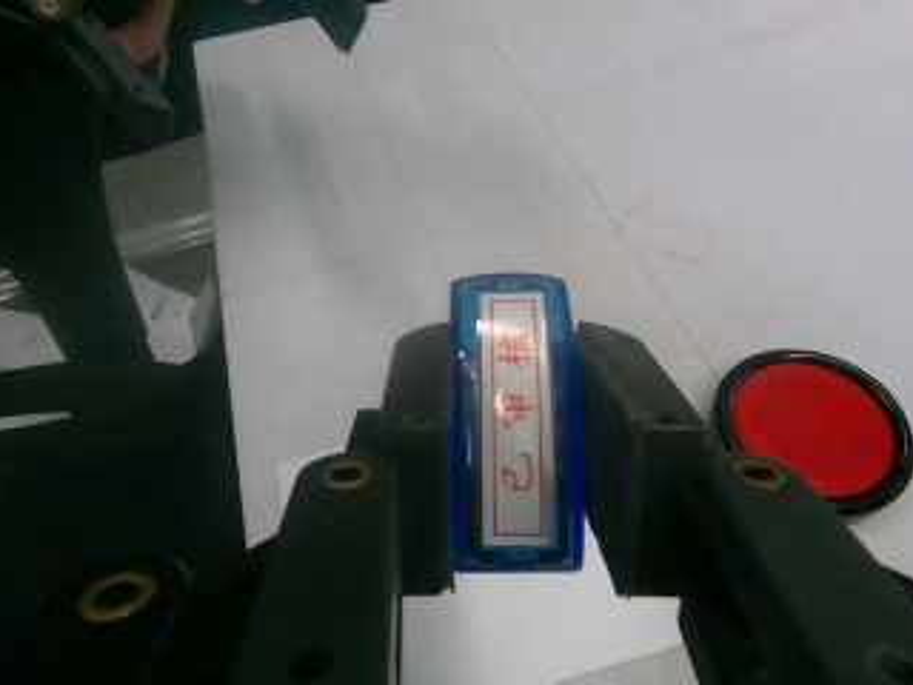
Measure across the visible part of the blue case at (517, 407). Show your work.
Physical size ≈ 4.4 cm
Endpoints: (516, 274), (520, 568)
Apparent size = sqrt((520 - 516)^2 + (568 - 274)^2) = 294 px
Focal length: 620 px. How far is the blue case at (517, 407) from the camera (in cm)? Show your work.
Depth = focal length * physical size / apparent size = 620 * 4.4 / 294 = 9.3 cm
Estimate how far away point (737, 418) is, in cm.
23.4
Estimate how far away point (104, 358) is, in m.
0.493
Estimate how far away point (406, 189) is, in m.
0.343
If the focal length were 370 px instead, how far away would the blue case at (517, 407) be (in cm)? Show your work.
Depth = focal length * physical size / apparent size = 370 * 4.4 / 294 = 5.5 cm
